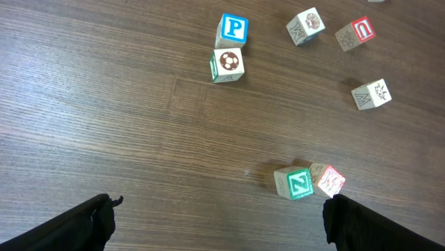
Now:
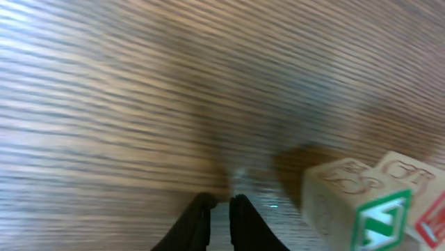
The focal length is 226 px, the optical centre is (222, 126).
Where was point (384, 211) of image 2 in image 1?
[299, 177]
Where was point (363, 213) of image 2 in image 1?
[290, 177]
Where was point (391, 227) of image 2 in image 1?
[305, 184]
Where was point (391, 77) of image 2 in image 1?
[302, 133]
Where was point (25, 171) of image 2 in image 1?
[182, 171]
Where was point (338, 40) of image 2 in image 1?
[275, 123]
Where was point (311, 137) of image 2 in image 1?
[273, 158]
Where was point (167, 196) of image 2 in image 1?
[223, 182]
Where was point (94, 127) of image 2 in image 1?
[201, 157]
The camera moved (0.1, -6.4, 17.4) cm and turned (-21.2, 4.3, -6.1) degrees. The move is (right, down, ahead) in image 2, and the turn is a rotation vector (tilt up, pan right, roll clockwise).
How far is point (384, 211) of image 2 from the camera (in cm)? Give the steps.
Match in image 1: (299, 177)
Lens distortion: small
Corrected for the turn = (299, 177) rotated by (21.2, -4.3, 6.1) degrees = (278, 99)
Shift in y = 99 - 211 = -112 px
Pixels from centre = 99 - 126 = -27 px
Depth = (focal length × move down - pixels from centre × move ahead) / shift = (226 × (-6.4) - (-27) × 17.4) / (-112) = (-1446.4 - (-469.8)) / (-112) = -976.6 / (-112) = 8.7 cm
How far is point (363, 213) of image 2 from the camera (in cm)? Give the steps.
Match in image 1: (290, 177)
Lens distortion: small
Corrected for the turn = (290, 177) rotated by (21.2, -4.3, 6.1) degrees = (270, 98)
Shift in y = 98 - 213 = -115 px
Pixels from centre = 98 - 126 = -28 px
Depth = (focal length × move down - pixels from centre × move ahead) / shift = (226 × (-6.4) - (-28) × 17.4) / (-115) = (-1446.4 - (-487.2)) / (-115) = -959.2 / (-115) = 8.3 cm
